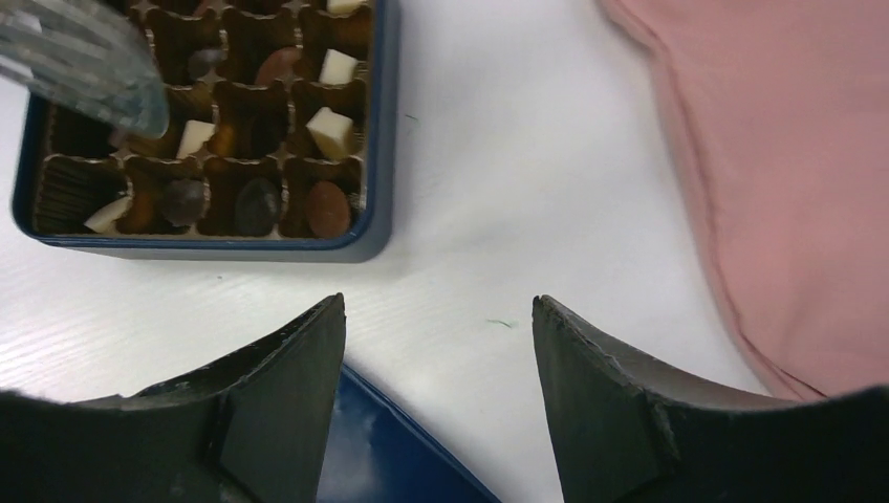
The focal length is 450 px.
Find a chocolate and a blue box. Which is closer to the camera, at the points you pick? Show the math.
Chocolate: at (328, 212), depth ~ 25.3 cm
Blue box: at (362, 241), depth ~ 22.5 cm
Comparison: 22.5 < 25.3
Answer: blue box
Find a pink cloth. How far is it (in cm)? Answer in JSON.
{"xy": [773, 65], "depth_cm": 25.4}
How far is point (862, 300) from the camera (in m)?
0.219
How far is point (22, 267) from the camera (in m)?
0.281
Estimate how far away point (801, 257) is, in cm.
23.6
